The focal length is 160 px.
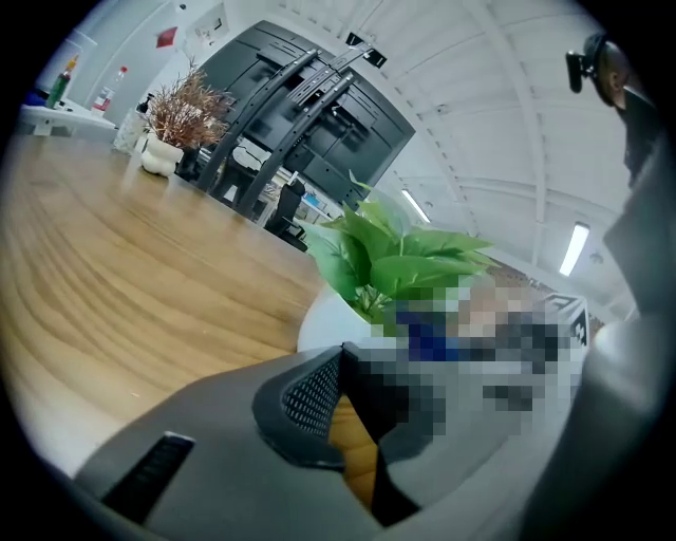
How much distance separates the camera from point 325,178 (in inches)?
26.86

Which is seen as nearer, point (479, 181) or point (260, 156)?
point (260, 156)

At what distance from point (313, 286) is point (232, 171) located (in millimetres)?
1649

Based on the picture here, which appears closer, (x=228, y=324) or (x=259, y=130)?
(x=228, y=324)

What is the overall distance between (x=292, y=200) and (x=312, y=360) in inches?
82.52

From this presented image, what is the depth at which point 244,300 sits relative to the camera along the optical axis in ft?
0.54

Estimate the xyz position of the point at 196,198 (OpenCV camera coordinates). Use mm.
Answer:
(-358, -179, 302)

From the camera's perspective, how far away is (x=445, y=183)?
2529 millimetres

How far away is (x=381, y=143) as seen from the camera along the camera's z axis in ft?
2.34

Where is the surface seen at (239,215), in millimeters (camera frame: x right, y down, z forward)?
(-302, -164, 422)

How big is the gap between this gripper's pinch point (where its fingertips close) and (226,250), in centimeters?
23.4

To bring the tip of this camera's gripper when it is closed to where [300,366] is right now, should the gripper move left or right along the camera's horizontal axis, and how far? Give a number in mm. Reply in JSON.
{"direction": "left", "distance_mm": 28}

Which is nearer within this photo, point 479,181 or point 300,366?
point 300,366

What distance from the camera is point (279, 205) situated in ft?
5.86

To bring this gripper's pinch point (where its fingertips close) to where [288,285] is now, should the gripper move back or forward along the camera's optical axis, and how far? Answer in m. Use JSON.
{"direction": "forward", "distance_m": 0.160}

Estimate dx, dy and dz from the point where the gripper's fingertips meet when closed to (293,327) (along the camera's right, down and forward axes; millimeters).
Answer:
(-65, 17, 74)

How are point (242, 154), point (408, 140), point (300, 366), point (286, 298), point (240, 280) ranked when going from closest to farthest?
1. point (300, 366)
2. point (240, 280)
3. point (286, 298)
4. point (408, 140)
5. point (242, 154)

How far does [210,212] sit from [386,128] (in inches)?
36.33

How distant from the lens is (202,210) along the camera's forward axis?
0.886ft

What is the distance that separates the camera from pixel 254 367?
7.0 cm

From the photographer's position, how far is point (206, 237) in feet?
0.69

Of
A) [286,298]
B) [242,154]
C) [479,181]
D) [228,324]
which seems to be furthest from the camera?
[479,181]

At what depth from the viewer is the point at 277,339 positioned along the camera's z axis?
0.15 metres

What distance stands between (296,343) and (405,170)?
3922 millimetres

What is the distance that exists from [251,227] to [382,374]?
1.507 ft

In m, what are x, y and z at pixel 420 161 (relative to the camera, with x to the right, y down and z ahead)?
(1.515, -2.018, 2.454)

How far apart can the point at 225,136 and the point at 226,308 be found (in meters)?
0.68
